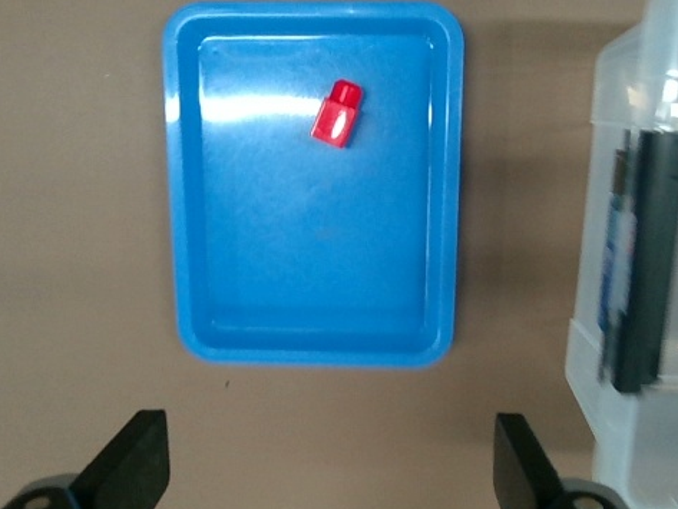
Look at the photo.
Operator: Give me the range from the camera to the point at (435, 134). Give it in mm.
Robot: 504 millimetres
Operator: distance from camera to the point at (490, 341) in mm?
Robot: 552 millimetres
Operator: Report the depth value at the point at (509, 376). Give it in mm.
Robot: 558 millimetres
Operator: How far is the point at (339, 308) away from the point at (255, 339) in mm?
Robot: 88 millimetres
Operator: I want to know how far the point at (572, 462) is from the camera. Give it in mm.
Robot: 573 millimetres
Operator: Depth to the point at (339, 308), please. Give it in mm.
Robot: 557 millimetres
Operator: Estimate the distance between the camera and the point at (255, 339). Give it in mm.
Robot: 560 millimetres
